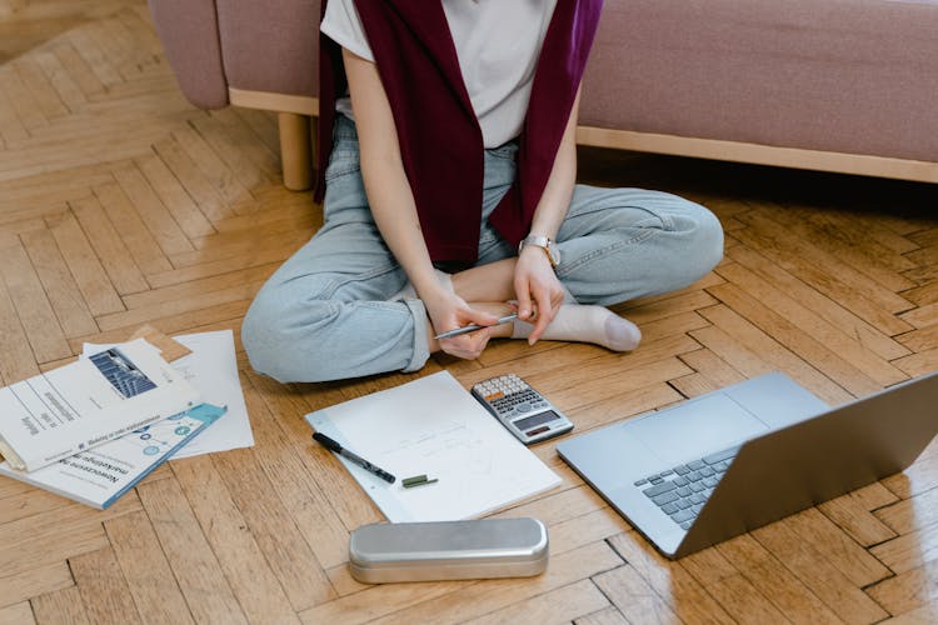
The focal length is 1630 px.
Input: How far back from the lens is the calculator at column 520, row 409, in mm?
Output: 2136 mm.
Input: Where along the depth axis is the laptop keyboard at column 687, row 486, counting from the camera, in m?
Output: 2.002 m.
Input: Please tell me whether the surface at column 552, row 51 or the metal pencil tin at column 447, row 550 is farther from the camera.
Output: The surface at column 552, row 51.
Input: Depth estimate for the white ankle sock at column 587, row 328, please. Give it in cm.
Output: 228.1 cm.
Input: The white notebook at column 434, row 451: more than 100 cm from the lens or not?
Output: Yes.
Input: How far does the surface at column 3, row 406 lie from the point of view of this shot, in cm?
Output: 209.5 cm.
